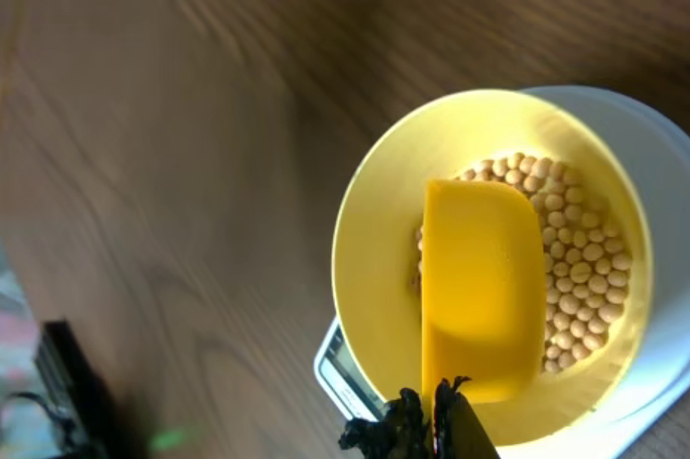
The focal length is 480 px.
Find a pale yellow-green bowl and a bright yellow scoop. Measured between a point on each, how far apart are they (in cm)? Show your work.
Pale yellow-green bowl: at (480, 125), depth ≈ 17.2 cm
Bright yellow scoop: at (483, 252), depth ≈ 11.3 cm
Gap in the image plane ≈ 4.7 cm
Depth gap = 17.2 − 11.3 = 5.9 cm
Total distance = √(gap in the image plane² + depth gap²) = √(4.7² + 5.9²) = 7.5 cm
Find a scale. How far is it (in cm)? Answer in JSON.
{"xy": [687, 205], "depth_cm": 16.2}
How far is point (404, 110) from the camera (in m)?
0.277
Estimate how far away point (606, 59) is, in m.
0.213
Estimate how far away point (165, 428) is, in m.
0.433
